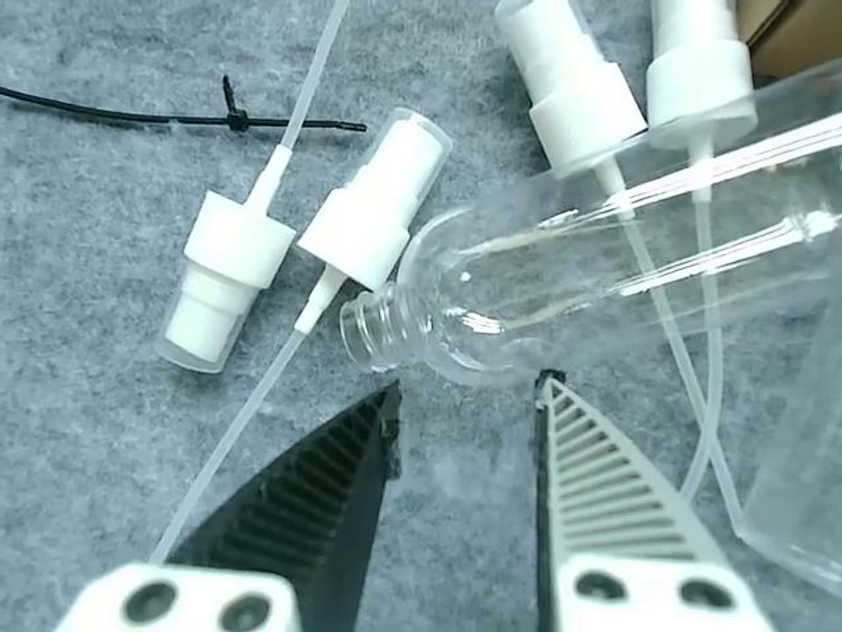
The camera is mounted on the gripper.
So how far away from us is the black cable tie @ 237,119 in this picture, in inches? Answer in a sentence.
The depth of the black cable tie @ 237,119 is 6.2 inches.
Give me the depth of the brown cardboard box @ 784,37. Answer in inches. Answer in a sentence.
The depth at the brown cardboard box @ 784,37 is 5.1 inches.
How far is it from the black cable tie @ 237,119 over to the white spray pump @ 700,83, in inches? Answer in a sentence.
The distance of the black cable tie @ 237,119 from the white spray pump @ 700,83 is about 4.5 inches.
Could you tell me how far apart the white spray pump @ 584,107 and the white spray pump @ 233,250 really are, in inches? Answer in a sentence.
Measured point to point, the white spray pump @ 584,107 and the white spray pump @ 233,250 are 3.4 inches apart.
